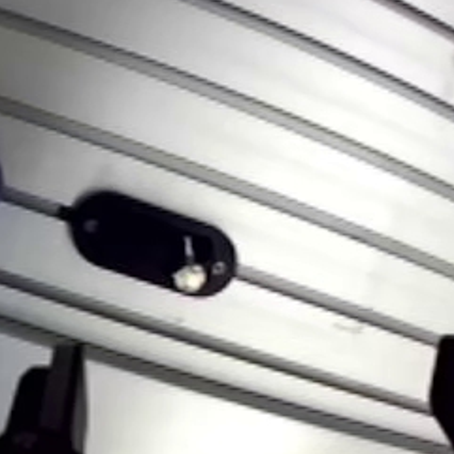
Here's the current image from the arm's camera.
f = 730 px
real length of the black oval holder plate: 0.108 m.
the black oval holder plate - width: 0.044 m.
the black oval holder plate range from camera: 0.432 m.
